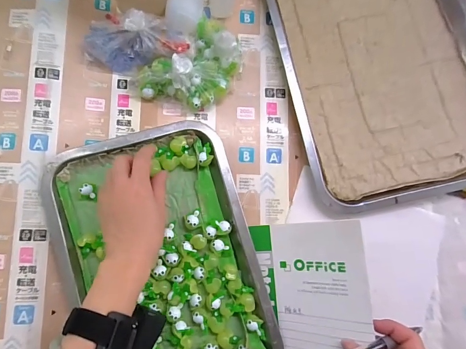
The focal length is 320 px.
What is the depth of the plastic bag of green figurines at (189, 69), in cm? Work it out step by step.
Opposite edges: (143, 99), (227, 30)
Actual span ≈ 13.2 cm
Apparent span = √((227 − 143)² + (99 − 30)²) = 109 px
Depth = focal length × actual span / apparent span = 320 × 13.2 / 109 = 38.8 cm
